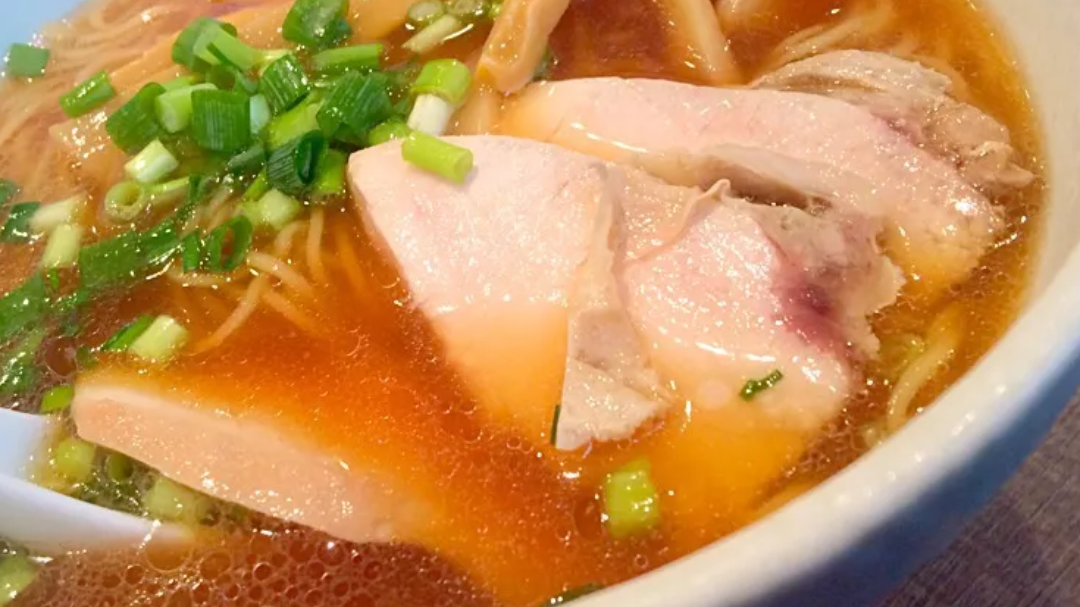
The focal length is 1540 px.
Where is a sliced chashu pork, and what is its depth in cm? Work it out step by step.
Location: (631, 307)
Edge pixels: (357, 202), (851, 382)
Size in the image = √((851 − 357)² + (382 − 202)²) = 526 px
True size ≈ 7.5 cm
Distance = focal length × true size ÷ size in the image = 1540 × 7.5 ÷ 526 = 22.0 cm
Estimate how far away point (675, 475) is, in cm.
20.5
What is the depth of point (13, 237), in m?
0.268
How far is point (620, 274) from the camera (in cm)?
22.3
